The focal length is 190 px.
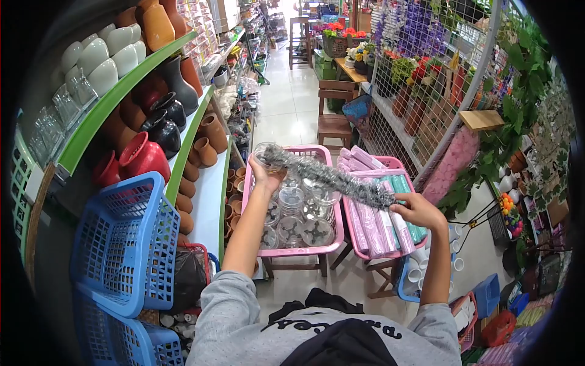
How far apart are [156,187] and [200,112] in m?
0.563

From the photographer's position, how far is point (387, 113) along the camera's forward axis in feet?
3.792

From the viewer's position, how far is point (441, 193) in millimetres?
728

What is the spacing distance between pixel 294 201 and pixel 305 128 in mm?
1673

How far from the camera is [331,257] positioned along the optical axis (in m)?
1.266

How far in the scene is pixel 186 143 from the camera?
1.944 ft

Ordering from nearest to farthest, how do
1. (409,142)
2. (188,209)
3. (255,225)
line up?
1. (255,225)
2. (188,209)
3. (409,142)

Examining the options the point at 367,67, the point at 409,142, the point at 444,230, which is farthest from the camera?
the point at 367,67

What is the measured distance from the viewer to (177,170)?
0.523 meters

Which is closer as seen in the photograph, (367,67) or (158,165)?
(158,165)

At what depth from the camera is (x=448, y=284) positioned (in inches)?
9.71

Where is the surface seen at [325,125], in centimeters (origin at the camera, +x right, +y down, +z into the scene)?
(26.8, -52.5, 168.9)

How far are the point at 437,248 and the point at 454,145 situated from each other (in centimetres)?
57.5

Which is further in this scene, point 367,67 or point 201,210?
point 367,67

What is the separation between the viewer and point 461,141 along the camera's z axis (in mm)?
536

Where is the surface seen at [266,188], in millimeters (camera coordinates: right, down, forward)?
(-77, 17, 472)

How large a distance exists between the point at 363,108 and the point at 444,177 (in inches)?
36.33

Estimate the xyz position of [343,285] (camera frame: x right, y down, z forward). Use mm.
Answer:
(345, 770, 1196)

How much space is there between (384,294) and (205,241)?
3.684 feet

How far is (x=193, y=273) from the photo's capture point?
0.477 m

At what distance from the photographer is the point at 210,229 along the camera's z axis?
0.811 m

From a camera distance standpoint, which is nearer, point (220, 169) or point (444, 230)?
point (444, 230)

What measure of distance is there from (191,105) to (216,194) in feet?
1.574
